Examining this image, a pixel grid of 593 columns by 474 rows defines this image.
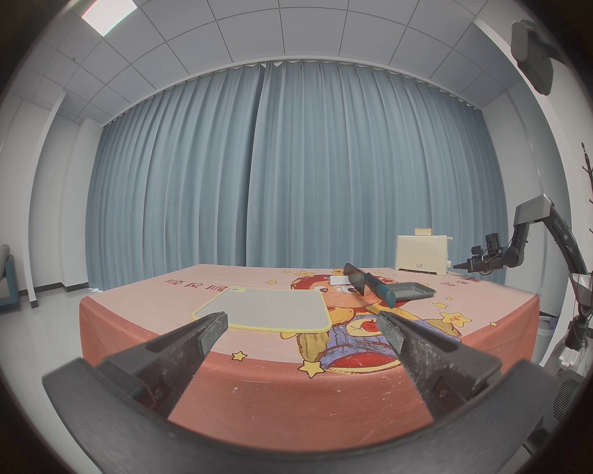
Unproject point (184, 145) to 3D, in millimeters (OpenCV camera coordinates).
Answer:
(-1081, -897, 1235)

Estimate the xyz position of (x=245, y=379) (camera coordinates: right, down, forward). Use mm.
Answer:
(-56, 160, 138)

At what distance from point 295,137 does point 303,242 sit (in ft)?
2.856

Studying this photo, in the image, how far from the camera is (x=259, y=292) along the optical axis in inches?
15.70

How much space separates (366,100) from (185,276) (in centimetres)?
190.0

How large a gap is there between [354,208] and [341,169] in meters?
0.326

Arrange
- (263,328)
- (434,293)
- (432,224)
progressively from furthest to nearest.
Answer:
(432,224) > (434,293) > (263,328)

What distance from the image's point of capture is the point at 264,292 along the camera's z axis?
399mm

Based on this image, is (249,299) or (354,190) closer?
(249,299)

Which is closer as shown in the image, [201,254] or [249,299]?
[249,299]

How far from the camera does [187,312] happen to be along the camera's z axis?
0.261m

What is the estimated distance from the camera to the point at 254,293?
0.390 metres

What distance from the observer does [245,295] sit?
37.3 cm

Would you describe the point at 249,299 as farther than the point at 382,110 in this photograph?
No

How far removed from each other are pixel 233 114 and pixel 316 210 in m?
1.199

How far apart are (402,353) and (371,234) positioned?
1.248 metres

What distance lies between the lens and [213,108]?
1201 millimetres

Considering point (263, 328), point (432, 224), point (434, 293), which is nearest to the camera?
point (263, 328)

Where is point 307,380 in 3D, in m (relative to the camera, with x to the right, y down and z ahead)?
(0.013, 0.154, 0.136)

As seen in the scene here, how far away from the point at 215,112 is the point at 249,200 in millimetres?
1019

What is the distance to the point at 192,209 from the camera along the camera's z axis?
4.089 ft

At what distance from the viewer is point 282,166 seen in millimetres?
1200

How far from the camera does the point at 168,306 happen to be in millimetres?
266
